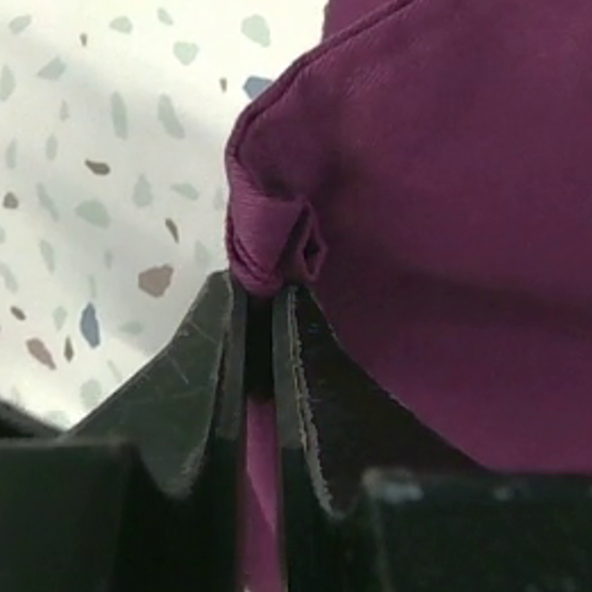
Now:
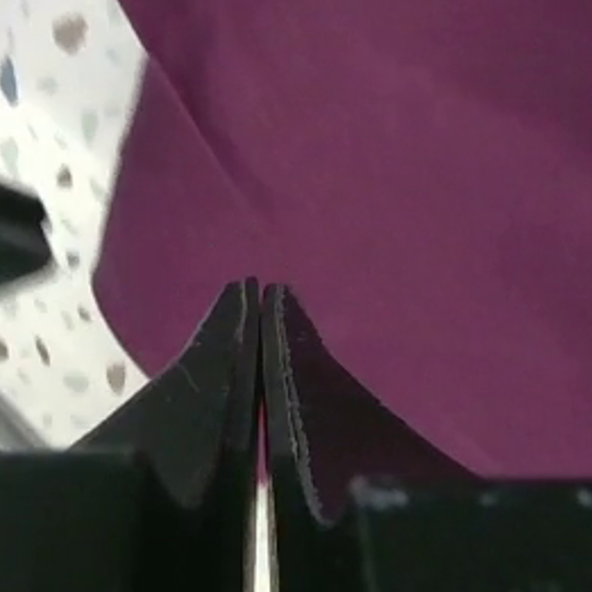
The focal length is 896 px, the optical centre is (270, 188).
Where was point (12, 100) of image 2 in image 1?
[93, 343]
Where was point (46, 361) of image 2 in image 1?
out of view
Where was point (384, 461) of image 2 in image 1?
on the gripper
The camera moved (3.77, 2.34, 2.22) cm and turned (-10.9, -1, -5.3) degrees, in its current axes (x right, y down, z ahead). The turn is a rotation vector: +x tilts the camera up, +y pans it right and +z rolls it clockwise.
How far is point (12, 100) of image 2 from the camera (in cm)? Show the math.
Match in image 1: (93, 343)
Lens distortion: small
With the camera's turn undone = (93, 343) rotated by (10.9, 1, 5.3) degrees = (106, 155)
Parallax in x = 106 - 12 = 94 px
Pixels from centre = 106 - 270 = -164 px
Depth = (focal length × move right - pixels from centre × move ahead) / parallax = (896 × 3.77 - (-164) × 2.22) / 94 = (3377.92 - (-364.08)) / 94 = 3742 / 94 = 39.8 cm
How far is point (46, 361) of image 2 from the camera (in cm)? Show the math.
Match in image 1: out of view, so can't triangulate
Estimated depth ≈ 45.4 cm
